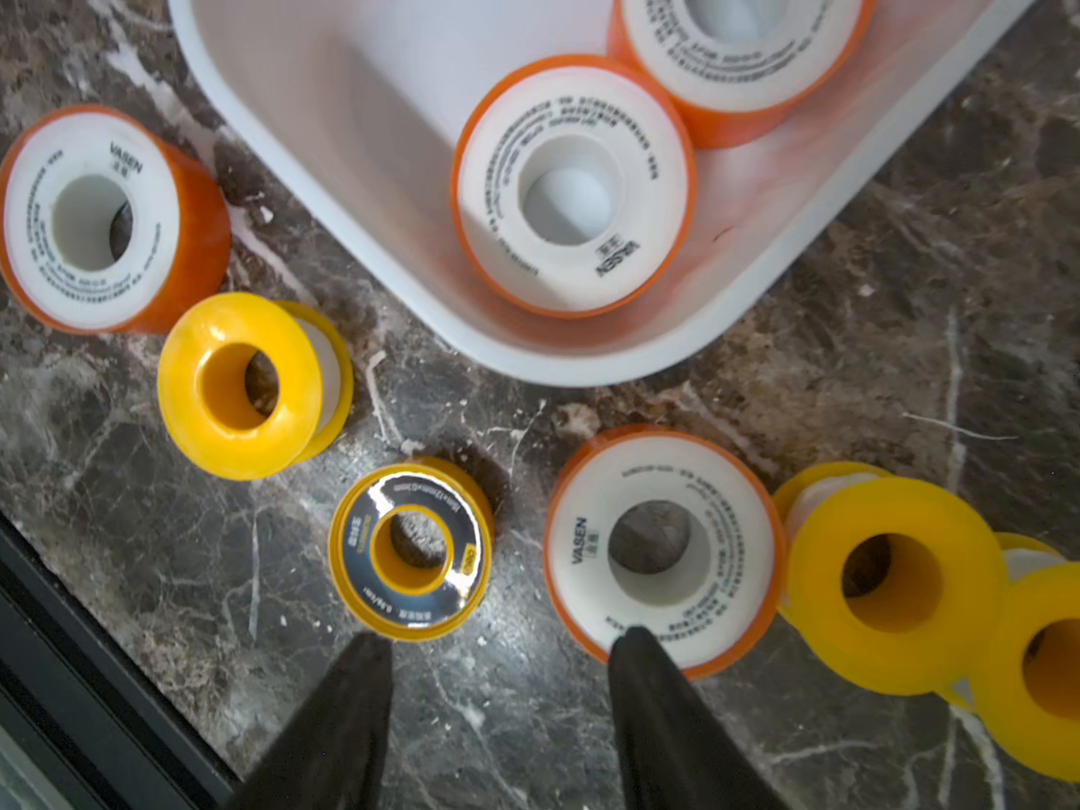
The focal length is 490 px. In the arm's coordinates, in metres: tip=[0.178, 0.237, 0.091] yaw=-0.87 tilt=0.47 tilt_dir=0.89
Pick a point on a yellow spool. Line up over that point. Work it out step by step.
Yellow spool: at (243, 445)
Where the gripper would land: (525, 525)
Error right in the picture ≈ -0.092 m
Error up in the picture ≈ 0.029 m
Picture right, in the arm's axes = (cos(yaw), sin(yaw)) = (cos(-0.87), sin(-0.87)) = (0.645, -0.764)
Picture up, in the arm's axes = (-sin(yaw), cos(yaw)) = (0.764, 0.645)
Move = error right × picture right + error up × picture up = -0.092 × (0.645, -0.764) + 0.029 × (0.764, 0.645) = (-0.037, 0.089) m
New position = tip + move = (0.178, 0.237) + (-0.037, 0.089) = (0.141, 0.326) m
Distance to move = √((-0.037)² + 0.089²) = 0.096 m
Lined up already (within 0.02 m)? 0.096 ≥ 0.02, so no
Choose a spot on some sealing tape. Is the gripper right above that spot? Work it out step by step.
Sealing tape: at (84, 164)
Where the gripper would land: (525, 525)
Error right in the picture ≈ -0.150 m
Error up in the picture ≈ 0.117 m
Picture right, in the arm's axes = (cos(yaw), sin(yaw)) = (cos(-0.87), sin(-0.87)) = (0.645, -0.764)
Picture up, in the arm's axes = (-sin(yaw), cos(yaw)) = (0.764, 0.645)
Move = error right × picture right + error up × picture up = -0.150 × (0.645, -0.764) + 0.117 × (0.764, 0.645) = (-0.007, 0.190) m
New position = tip + move = (0.178, 0.237) + (-0.007, 0.190) = (0.171, 0.427) m
Distance to move = √((-0.007)² + 0.190²) = 0.190 m
Lined up (within 0.02 m)? 0.190 ≥ 0.02, so no
